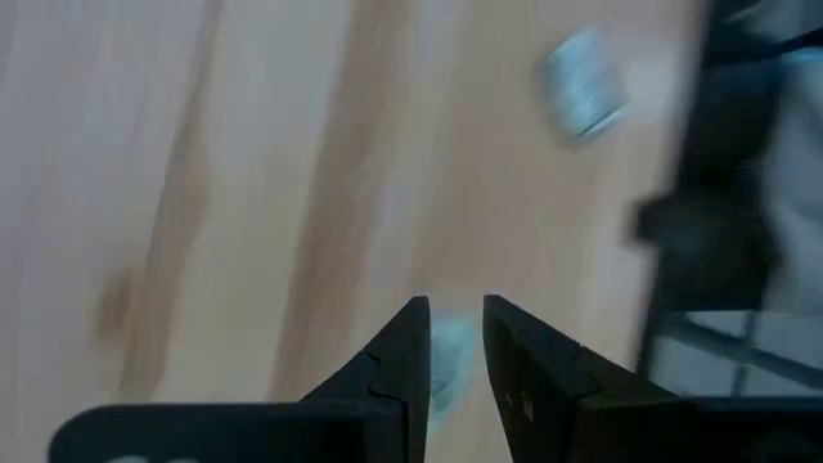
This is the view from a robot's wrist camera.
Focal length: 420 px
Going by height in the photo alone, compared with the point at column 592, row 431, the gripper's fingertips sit higher.
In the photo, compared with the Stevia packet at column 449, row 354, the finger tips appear higher.
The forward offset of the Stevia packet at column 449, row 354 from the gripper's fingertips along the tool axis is 63 mm.
